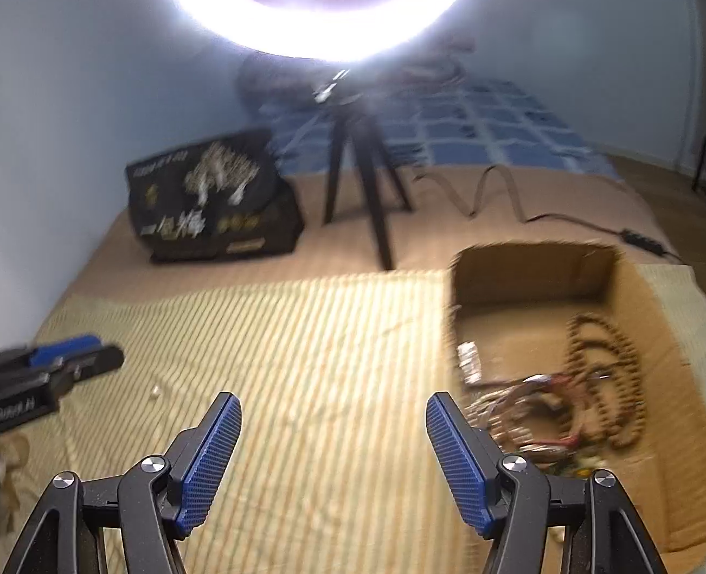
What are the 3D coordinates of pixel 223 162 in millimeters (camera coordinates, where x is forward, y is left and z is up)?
(342, 145, 144)

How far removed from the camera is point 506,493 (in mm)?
64

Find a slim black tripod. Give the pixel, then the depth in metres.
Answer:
(368,178), 0.314 metres

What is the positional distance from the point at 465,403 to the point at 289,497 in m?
0.137

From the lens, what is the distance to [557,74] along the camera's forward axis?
1080 mm

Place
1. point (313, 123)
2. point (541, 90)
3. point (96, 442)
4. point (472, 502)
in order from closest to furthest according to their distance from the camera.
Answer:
point (472, 502)
point (96, 442)
point (313, 123)
point (541, 90)

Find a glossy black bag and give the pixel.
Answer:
(215, 199)

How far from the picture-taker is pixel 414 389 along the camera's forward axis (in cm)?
23.4

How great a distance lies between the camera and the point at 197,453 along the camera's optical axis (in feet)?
0.239

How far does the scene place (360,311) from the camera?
0.299 m

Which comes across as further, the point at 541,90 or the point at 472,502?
the point at 541,90

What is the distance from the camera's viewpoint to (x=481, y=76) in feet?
3.927

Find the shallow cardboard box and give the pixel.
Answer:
(530, 270)

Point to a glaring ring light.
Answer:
[324,31]

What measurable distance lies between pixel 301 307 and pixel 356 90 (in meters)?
0.216

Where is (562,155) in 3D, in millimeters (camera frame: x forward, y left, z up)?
(528, -413, 265)

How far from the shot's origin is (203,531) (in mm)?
169

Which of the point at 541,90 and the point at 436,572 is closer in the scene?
the point at 436,572

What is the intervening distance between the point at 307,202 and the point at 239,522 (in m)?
0.411

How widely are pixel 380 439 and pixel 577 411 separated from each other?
13.6cm

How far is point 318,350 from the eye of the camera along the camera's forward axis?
274 mm
